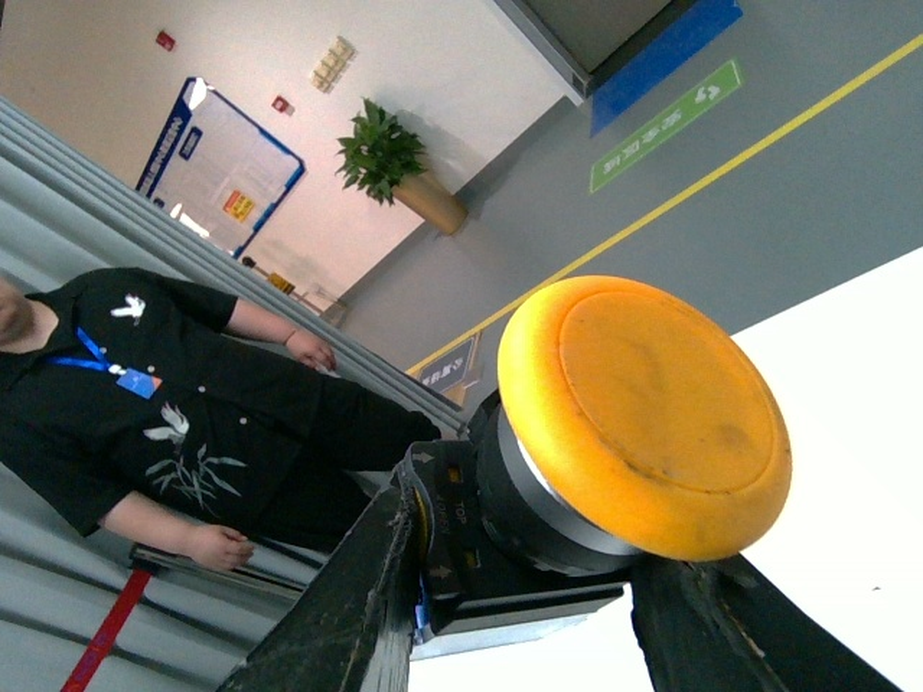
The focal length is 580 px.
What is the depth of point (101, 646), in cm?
131.3
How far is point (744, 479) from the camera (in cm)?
6.6
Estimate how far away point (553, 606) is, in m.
0.088
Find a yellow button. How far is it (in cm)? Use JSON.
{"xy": [642, 414], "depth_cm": 6.7}
